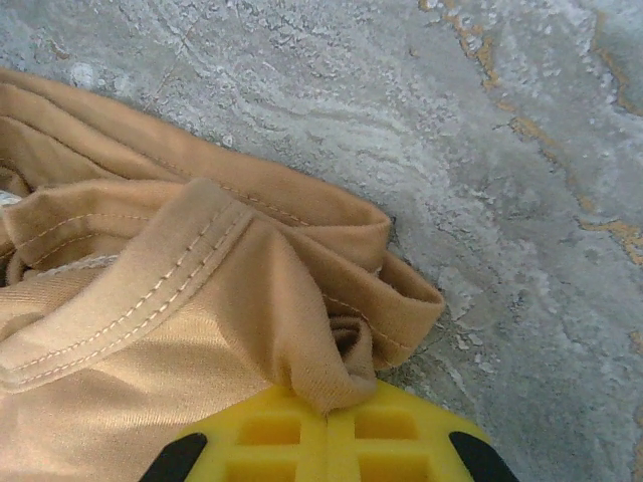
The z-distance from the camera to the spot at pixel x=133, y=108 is 110 millimeters.
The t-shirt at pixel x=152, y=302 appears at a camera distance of 81 millimeters.
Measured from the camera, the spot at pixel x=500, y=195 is 79 millimeters away.
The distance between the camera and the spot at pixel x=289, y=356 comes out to 73 millimeters.
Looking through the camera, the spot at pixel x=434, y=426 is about 65 millimeters away.
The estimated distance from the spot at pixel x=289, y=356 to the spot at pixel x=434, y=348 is 34 millimeters.
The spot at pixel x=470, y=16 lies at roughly 78 millimeters from the camera.
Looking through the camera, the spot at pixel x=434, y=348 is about 86 millimeters away.
